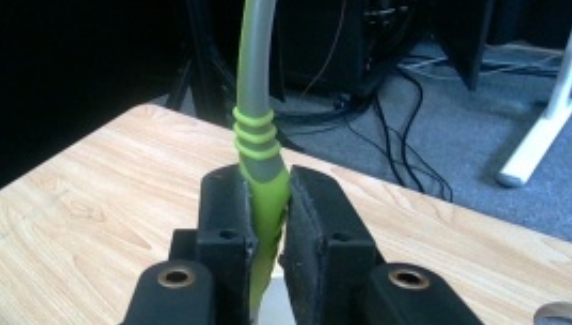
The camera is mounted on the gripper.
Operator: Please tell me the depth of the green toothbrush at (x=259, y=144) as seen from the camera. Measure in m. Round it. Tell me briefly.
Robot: Its depth is about 0.1 meters.
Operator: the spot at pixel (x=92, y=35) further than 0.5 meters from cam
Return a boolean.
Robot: True
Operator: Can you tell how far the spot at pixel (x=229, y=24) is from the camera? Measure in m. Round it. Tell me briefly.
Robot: Roughly 1.5 meters.
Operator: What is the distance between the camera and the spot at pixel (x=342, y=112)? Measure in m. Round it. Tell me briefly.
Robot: About 1.7 meters from the camera.
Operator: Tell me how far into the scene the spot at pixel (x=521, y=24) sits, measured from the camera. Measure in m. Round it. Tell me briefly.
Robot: The camera is 1.8 meters from the spot at pixel (x=521, y=24).
